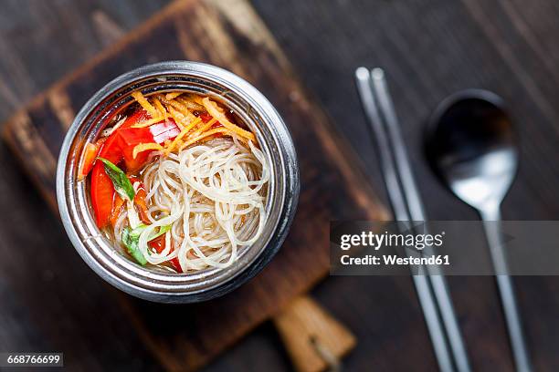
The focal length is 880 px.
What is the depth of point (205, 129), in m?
0.33
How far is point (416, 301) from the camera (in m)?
0.40
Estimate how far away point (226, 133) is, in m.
0.33
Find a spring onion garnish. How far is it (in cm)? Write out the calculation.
Pixel: (134, 239)
Edges: (126, 248), (170, 225)
Apparent span = sqrt((170 - 126)**2 + (248 - 225)**2) = 50 px
True span ~ 1.8 cm
Depth = focal length * true span / apparent span = 880 * 1.8 / 50 = 31.7 cm
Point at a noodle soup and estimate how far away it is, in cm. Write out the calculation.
Pixel: (177, 181)
Edges: (84, 258), (270, 105)
Apparent span = sqrt((270 - 84)**2 + (258 - 105)**2) = 241 px
True span ~ 9.0 cm
Depth = focal length * true span / apparent span = 880 * 9.0 / 241 = 32.9 cm
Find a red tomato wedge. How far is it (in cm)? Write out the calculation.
Pixel: (124, 153)
Edges: (93, 210), (149, 116)
Apparent span = sqrt((149 - 93)**2 + (210 - 116)**2) = 109 px
True span ~ 4.1 cm
Depth = focal length * true span / apparent span = 880 * 4.1 / 109 = 33.1 cm
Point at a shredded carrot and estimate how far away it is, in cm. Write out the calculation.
Pixel: (225, 119)
Edges: (202, 100), (255, 140)
Apparent span = sqrt((255 - 202)**2 + (140 - 100)**2) = 66 px
True span ~ 2.5 cm
Depth = focal length * true span / apparent span = 880 * 2.5 / 66 = 33.3 cm
